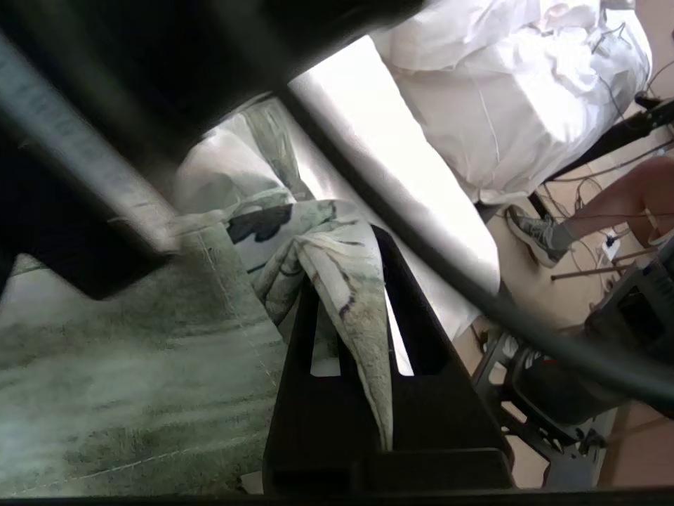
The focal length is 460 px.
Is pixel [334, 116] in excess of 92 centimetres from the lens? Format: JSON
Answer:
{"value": false}
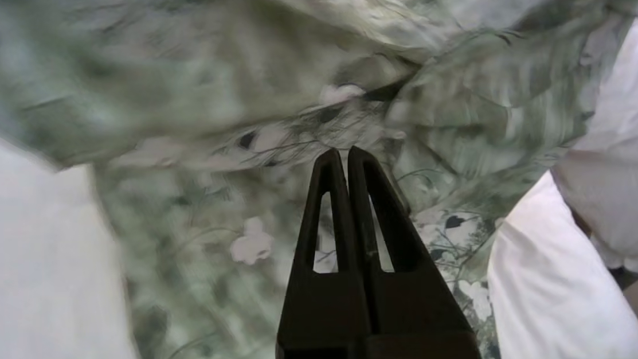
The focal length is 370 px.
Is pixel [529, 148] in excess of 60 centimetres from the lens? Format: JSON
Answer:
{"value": false}
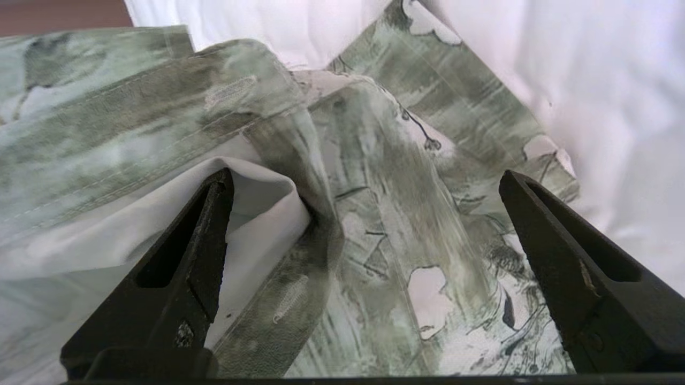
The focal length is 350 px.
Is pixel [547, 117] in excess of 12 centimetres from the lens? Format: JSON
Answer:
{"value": true}
